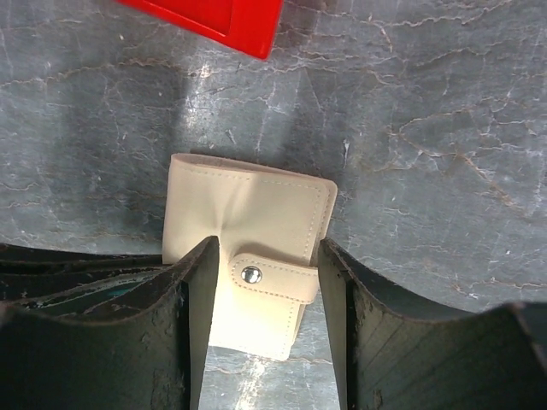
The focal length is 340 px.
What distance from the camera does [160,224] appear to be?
0.18 meters

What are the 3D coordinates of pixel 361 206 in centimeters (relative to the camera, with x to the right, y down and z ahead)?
(4.5, 0.0, 16.9)

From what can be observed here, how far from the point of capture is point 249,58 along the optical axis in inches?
5.93

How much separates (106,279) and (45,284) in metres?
0.02

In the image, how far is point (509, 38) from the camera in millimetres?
140

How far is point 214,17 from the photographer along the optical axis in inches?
4.48

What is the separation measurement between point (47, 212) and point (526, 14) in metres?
0.25

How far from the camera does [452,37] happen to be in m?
0.14

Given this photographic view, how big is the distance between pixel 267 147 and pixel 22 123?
0.13 metres

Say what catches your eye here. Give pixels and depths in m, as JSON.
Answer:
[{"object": "holder", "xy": [257, 214], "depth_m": 0.155}]

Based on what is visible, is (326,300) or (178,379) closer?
(178,379)

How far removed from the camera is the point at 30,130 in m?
0.17

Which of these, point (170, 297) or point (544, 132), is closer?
point (170, 297)

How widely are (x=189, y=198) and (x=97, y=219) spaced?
2.58 inches

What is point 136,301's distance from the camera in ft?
0.27

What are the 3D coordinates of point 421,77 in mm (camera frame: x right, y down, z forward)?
(67, -57, 148)

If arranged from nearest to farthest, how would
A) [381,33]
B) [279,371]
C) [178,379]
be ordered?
[178,379], [381,33], [279,371]

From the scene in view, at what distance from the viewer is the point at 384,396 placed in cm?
7.1
